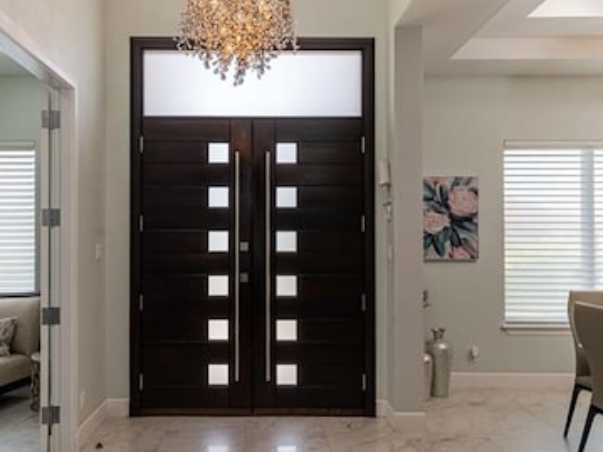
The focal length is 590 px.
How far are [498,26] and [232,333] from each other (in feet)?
11.3

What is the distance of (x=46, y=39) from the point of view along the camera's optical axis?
3398 millimetres

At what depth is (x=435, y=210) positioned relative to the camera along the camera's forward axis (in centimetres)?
590

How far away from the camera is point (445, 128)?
234 inches

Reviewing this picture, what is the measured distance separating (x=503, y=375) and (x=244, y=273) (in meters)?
2.86

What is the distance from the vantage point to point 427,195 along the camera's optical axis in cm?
588

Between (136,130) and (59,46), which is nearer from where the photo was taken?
(59,46)

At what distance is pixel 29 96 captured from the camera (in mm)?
5983

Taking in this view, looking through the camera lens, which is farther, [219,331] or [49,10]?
[219,331]

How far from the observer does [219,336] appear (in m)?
4.77

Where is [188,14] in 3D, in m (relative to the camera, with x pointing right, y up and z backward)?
(-0.70, 1.31, -3.59)

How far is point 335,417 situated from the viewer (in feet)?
15.6

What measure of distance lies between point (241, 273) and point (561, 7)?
3.43 m

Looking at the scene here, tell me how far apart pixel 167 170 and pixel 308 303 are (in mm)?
1585

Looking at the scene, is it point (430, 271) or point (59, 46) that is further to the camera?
point (430, 271)

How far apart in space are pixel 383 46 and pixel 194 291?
99.6 inches

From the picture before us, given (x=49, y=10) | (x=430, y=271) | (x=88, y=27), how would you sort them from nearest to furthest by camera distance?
(x=49, y=10) → (x=88, y=27) → (x=430, y=271)

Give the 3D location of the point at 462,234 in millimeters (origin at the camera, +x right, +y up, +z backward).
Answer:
(1561, -83, -5900)

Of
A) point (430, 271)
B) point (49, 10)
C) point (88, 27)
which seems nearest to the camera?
point (49, 10)

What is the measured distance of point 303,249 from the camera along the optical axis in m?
4.82

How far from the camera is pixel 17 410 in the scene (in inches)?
193

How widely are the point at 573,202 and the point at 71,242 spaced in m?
4.82

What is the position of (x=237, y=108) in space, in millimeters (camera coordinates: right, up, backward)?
(-535, 970, -4828)
